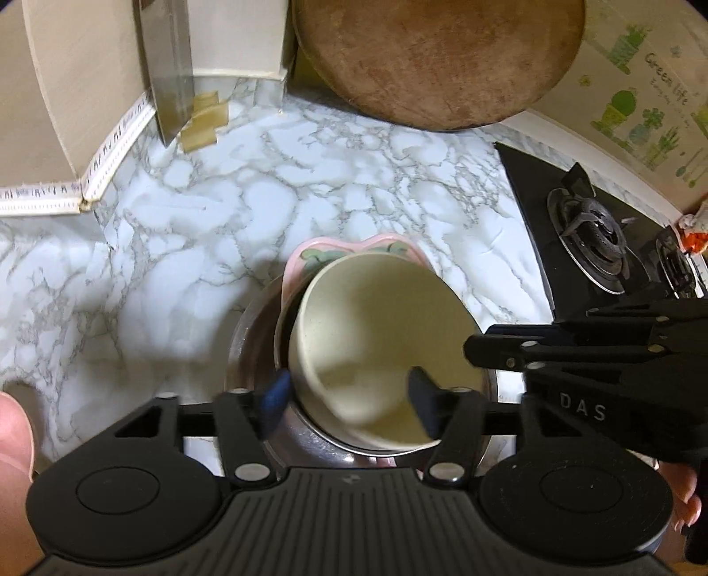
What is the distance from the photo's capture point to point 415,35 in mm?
301

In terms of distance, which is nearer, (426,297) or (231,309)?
(426,297)

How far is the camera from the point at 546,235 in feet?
1.296

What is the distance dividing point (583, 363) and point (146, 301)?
0.984 ft

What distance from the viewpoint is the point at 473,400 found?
92 mm

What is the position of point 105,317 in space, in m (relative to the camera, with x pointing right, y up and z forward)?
(-0.211, -0.020, 0.228)

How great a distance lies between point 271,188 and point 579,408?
326 millimetres

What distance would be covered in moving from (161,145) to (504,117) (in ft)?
1.570

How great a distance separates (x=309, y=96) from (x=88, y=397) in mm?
471

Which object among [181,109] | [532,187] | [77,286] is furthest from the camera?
[532,187]

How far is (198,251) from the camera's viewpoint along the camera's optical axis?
27.8 centimetres

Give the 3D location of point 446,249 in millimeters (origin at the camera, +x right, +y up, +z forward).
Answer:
(104, 48, 344)

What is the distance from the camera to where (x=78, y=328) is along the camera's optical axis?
0.711ft

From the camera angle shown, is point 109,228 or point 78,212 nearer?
point 78,212

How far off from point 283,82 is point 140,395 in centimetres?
39.1

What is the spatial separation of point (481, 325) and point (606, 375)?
0.226m

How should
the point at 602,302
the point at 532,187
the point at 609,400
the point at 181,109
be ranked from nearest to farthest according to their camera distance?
the point at 609,400, the point at 181,109, the point at 602,302, the point at 532,187

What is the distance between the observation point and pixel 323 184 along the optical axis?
0.348 m

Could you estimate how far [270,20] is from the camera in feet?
0.927

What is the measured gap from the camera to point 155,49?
22.5 centimetres

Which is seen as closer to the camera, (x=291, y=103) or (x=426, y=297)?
(x=426, y=297)

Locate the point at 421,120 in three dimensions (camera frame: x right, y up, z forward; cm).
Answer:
(10.5, 25.3, 42.9)

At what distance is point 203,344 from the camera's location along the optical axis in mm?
243
